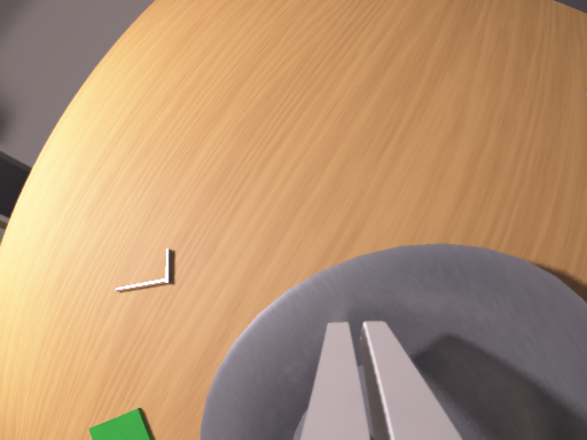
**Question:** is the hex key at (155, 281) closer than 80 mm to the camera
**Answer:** No

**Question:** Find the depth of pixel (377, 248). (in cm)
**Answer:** That's 12.1 cm.

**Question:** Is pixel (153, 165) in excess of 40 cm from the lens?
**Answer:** No

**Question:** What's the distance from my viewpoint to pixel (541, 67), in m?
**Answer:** About 0.113 m from the camera.

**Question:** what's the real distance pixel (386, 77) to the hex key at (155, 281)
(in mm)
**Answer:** My estimate is 172 mm.

